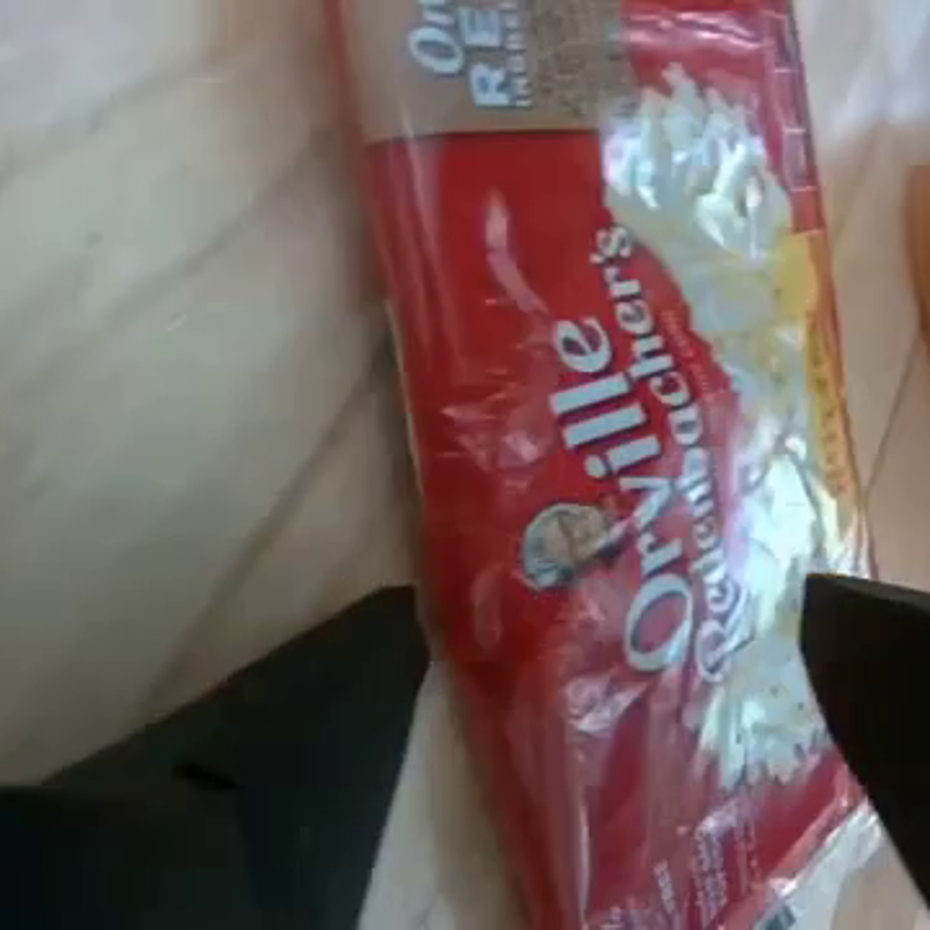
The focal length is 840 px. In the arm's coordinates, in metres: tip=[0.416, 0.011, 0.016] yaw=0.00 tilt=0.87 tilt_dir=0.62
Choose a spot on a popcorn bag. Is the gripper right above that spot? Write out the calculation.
Popcorn bag: at (587, 166)
Where the gripper would land: (550, 616)
Offset right in the picture ≈ 0.002 m
Offset up in the picture ≈ 0.064 m
Picture right, in the arm's axes = (cos(yaw), sin(yaw)) = (cos(0.00), sin(0.00)) = (1.000, 0.000)
Picture up, in the arm's axes = (-sin(yaw), cos(yaw)) = (0.000, 1.000)
Move = offset right × picture right + offset up × picture up = 0.002 × (1.000, 0.000) + 0.064 × (0.000, 1.000) = (0.002, 0.064) m
Target = tip + move = (0.416, 0.011) + (0.002, 0.064) = (0.418, 0.075) m
Distance to move = √(0.002² + 0.064²) = 0.064 m
Lined up (within 0.02 m)? 0.064 ≥ 0.02, so no
